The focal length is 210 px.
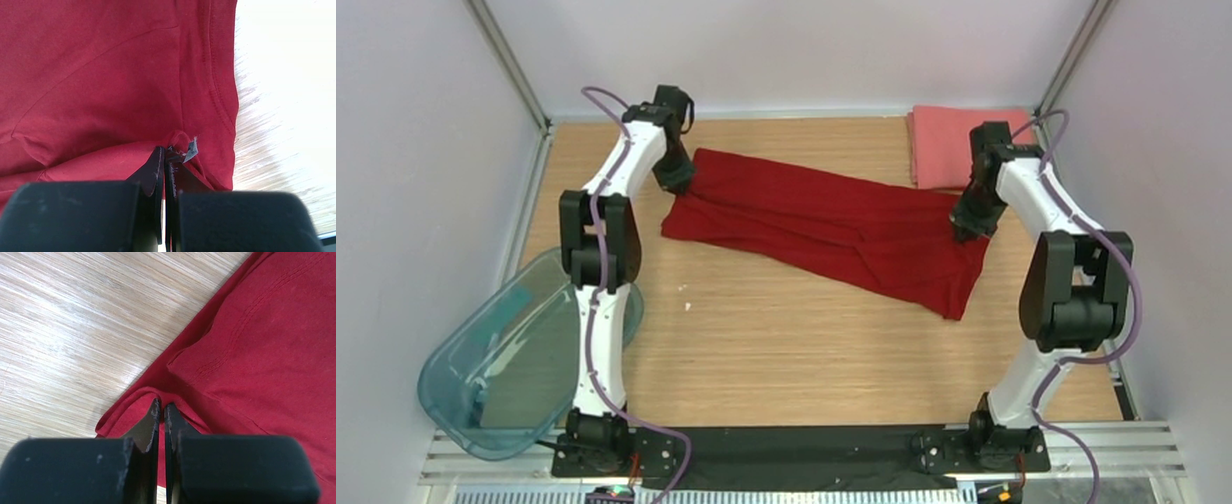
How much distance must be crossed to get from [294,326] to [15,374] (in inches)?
8.94

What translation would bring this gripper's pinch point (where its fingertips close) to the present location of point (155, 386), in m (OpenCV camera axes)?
(-0.008, -0.012, 0.025)

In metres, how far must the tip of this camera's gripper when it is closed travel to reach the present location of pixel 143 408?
0.04

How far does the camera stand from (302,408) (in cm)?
19.4

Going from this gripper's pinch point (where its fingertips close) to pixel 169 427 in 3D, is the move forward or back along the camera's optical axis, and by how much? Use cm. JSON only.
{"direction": "back", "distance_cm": 5.5}

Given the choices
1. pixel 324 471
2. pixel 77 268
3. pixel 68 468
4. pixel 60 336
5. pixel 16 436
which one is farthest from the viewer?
pixel 324 471

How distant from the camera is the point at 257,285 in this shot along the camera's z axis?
0.14m

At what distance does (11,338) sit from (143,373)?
0.10m

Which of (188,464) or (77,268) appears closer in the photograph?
(188,464)

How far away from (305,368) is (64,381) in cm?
20.5

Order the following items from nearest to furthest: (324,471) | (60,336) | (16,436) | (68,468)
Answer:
(68,468)
(60,336)
(16,436)
(324,471)

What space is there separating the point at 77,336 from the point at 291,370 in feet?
0.58

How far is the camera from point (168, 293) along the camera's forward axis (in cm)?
14.2

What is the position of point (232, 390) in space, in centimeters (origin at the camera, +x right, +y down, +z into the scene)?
(5.5, 1.0, 17.7)

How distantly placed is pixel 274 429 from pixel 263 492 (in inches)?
7.74

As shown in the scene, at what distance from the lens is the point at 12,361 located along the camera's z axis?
163mm

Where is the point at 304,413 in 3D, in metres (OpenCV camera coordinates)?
(0.131, 0.034, 0.197)

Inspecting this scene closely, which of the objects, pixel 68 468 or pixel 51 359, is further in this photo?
pixel 51 359

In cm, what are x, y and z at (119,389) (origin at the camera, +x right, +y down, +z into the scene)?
(-4.2, 0.9, 17.9)

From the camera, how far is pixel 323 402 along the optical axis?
193mm

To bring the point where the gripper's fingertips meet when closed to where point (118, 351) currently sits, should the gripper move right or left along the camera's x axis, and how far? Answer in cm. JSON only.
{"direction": "left", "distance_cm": 3.6}

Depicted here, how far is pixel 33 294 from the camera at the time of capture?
139mm

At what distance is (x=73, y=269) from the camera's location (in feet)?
0.44

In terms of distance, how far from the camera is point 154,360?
0.17 metres

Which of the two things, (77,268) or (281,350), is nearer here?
(77,268)

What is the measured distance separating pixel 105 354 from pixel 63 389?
0.05 meters

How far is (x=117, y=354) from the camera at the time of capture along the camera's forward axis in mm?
163
